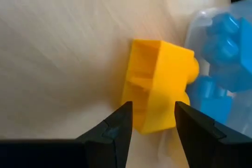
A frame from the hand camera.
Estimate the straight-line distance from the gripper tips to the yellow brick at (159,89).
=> about 16 mm
